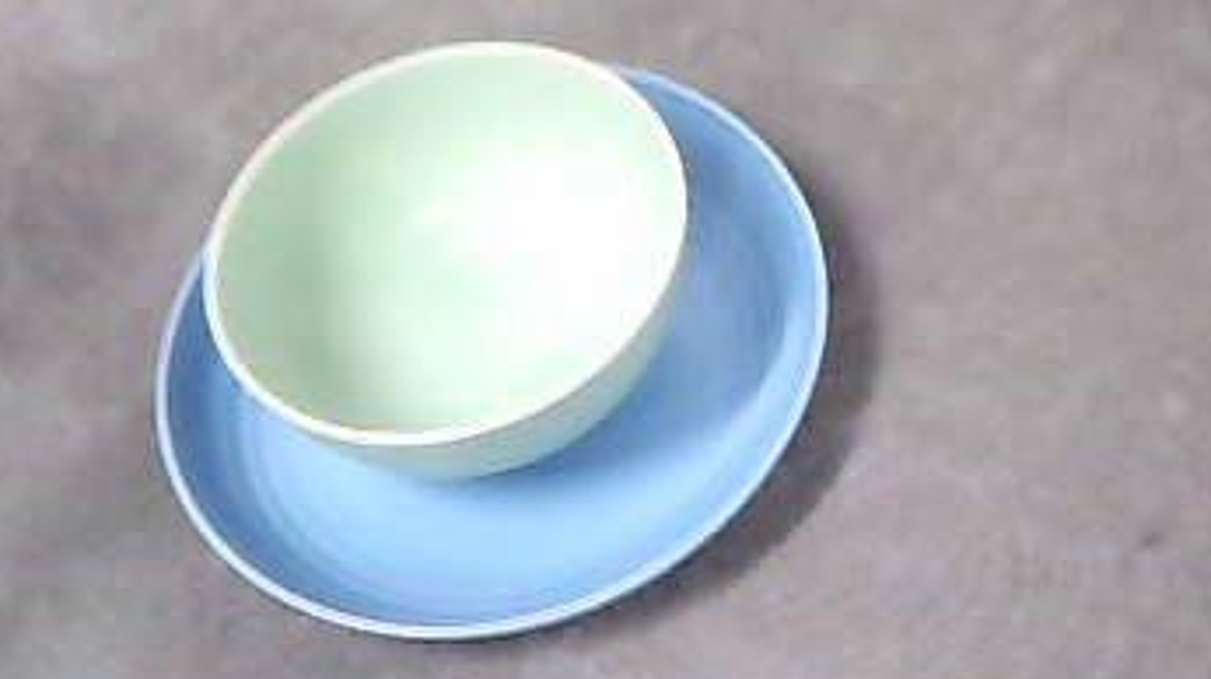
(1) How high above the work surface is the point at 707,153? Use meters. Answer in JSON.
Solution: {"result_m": 0.020}
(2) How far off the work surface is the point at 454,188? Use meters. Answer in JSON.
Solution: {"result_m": 0.028}
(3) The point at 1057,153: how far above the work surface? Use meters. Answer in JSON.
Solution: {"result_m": 0.000}
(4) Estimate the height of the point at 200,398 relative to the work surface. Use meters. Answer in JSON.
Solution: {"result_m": 0.017}
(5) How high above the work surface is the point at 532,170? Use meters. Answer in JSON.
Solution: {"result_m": 0.031}
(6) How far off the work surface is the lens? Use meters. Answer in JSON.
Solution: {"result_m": 0.382}
